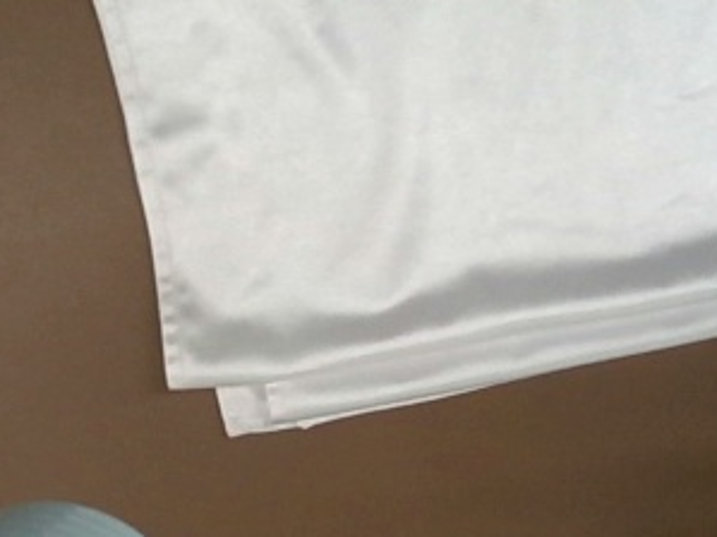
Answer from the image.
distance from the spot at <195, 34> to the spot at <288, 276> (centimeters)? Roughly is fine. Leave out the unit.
15
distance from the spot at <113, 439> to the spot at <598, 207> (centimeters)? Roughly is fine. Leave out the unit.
32
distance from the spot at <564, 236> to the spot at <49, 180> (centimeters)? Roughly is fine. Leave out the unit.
30
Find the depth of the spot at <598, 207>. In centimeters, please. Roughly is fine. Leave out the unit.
55
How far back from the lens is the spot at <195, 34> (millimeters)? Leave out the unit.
540
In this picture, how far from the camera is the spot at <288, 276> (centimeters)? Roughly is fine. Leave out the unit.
55
